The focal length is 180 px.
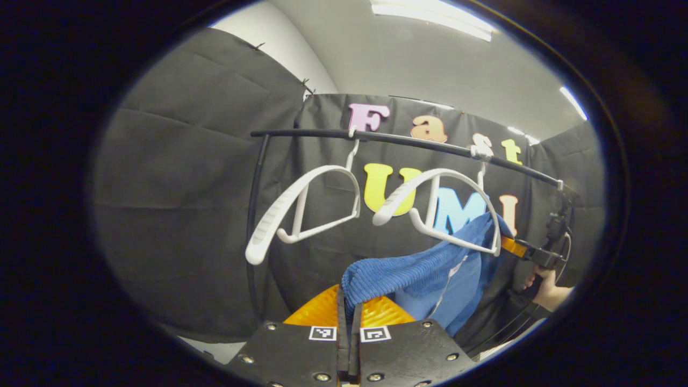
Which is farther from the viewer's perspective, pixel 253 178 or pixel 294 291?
pixel 294 291

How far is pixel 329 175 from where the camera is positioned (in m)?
1.024

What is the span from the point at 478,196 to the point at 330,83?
9.596 ft

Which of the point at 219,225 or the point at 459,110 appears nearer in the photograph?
the point at 219,225

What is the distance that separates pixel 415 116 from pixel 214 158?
4.188 feet

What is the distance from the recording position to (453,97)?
2071 millimetres

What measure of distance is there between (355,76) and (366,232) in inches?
114.66

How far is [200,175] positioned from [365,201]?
88.0cm

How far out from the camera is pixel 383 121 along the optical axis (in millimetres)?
1071

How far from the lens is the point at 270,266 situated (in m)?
0.916

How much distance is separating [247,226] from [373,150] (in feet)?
2.984

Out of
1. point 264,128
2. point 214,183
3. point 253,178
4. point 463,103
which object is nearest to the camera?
point 253,178

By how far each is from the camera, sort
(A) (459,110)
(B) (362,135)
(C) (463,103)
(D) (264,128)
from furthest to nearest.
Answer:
(C) (463,103), (A) (459,110), (D) (264,128), (B) (362,135)

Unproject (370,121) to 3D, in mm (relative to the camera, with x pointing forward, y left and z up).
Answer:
(1076, -182, 586)

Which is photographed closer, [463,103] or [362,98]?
[362,98]

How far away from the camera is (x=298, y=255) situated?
2.975 ft

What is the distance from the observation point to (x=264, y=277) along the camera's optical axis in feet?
2.733

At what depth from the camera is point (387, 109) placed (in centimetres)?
106.8

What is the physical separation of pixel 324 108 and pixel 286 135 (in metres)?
0.992

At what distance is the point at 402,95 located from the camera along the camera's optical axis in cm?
261.1

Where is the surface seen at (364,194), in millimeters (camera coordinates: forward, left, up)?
(1016, -118, 13)

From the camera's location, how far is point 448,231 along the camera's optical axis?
85.1 cm

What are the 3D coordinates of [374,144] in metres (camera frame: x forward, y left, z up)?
(1.064, -0.197, 0.381)
